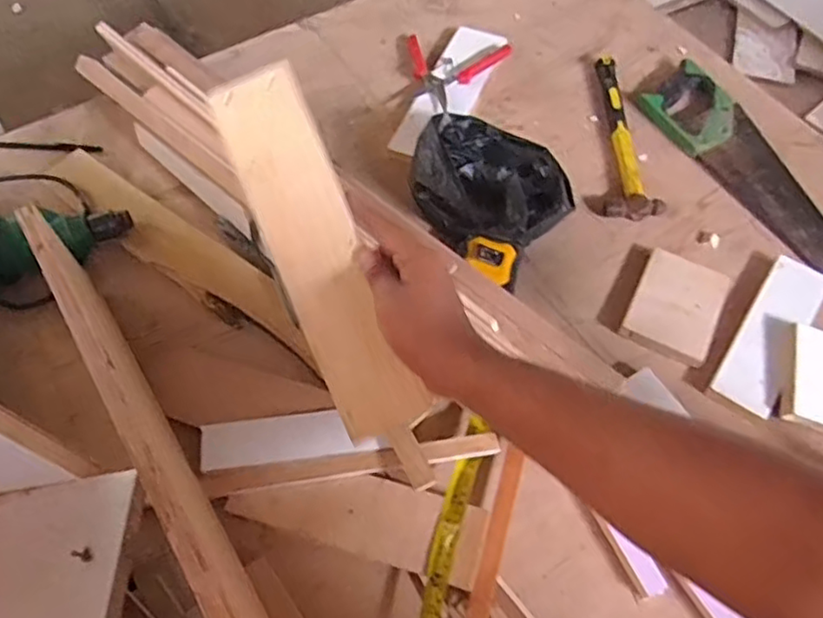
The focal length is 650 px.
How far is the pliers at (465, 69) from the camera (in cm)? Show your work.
Edge pixels: (407, 48), (512, 49)
True size parallel to the image plane ≈ 15.4 cm
Apparent size = √((512 - 407)² + (49 - 48)²) = 105 px
Distance from the camera = focal length · true size / apparent size = 650 · 15.4 / 105 = 95.3 cm
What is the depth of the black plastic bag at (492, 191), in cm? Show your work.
Edge pixels: (409, 184), (571, 185)
True size parallel to the image plane ≈ 19.7 cm
Apparent size = √((571 - 409)² + (185 - 184)²) = 162 px
Distance from the camera = focal length · true size / apparent size = 650 · 19.7 / 162 = 79.0 cm
